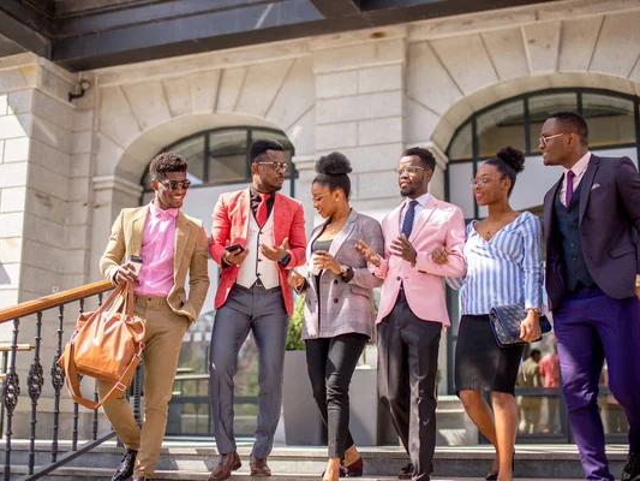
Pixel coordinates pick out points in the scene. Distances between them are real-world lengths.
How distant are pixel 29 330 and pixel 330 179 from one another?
549cm

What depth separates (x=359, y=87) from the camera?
8923 millimetres

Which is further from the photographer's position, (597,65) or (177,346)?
(597,65)

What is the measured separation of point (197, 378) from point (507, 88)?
15.5 feet

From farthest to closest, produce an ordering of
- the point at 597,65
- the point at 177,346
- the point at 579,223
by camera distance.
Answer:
the point at 597,65 → the point at 177,346 → the point at 579,223

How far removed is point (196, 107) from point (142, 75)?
2.76 ft

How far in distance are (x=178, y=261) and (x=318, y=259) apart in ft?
3.23

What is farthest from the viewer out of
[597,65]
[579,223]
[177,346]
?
[597,65]

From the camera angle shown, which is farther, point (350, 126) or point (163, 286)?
point (350, 126)

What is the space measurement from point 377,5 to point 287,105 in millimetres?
1672

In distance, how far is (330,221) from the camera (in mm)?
5227

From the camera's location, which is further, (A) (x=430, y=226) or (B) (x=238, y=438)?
(B) (x=238, y=438)

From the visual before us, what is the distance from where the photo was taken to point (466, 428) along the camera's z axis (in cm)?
800

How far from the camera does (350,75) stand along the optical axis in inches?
353

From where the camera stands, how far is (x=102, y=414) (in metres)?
9.09

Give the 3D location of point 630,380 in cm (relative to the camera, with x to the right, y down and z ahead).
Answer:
(152, 68, 408)

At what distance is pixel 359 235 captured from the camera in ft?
16.5

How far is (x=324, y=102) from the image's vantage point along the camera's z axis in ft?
29.7

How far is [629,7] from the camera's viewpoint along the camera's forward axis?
26.9 feet

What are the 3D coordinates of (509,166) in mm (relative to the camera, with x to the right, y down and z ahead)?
(1141, -444, 5030)

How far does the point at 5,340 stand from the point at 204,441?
2.52 m

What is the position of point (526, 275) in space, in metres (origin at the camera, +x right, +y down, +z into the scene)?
(1.15, 0.20, 4.65)

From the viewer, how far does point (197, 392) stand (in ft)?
31.5
